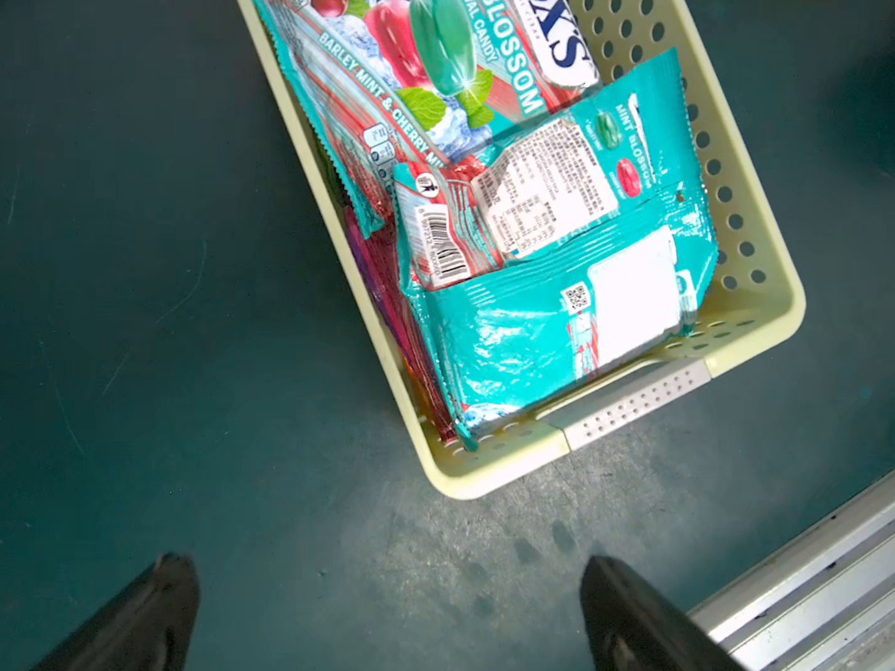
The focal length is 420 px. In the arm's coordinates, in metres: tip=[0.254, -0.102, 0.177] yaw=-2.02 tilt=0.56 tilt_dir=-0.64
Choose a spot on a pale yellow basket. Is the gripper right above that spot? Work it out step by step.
Pale yellow basket: pixel (632, 14)
Going straight down, the gripper lands at: (357, 453)
Offset right in the image: about 0.149 m
Offset up in the image: about 0.230 m
Image right, in the arm's axes = (cos(yaw), sin(yaw)) = (cos(-2.02), sin(-2.02)) = (-0.434, -0.901)
Image up, in the arm's axes = (-sin(yaw), cos(yaw)) = (0.901, -0.434)
Move = offset right * image right + offset up * image up = 0.149 * (-0.434, -0.901) + 0.230 * (0.901, -0.434) = (0.143, -0.234) m
New position = tip + move = (0.254, -0.102) + (0.143, -0.234) = (0.397, -0.336) m
Distance to move = sqrt(0.143^2 + (-0.234)^2) = 0.274 m
Lined up (within 0.02 m)? 0.274 >= 0.02, so no
